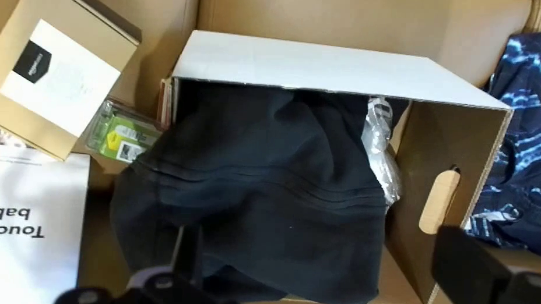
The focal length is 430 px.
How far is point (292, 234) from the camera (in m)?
0.57
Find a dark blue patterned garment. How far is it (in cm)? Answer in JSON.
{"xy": [523, 147], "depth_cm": 83.9}
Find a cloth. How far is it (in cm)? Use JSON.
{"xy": [266, 205], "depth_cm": 55.5}
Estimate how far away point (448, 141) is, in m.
0.62
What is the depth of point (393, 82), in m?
0.55
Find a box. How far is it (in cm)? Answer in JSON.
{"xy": [330, 63], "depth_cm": 60.7}
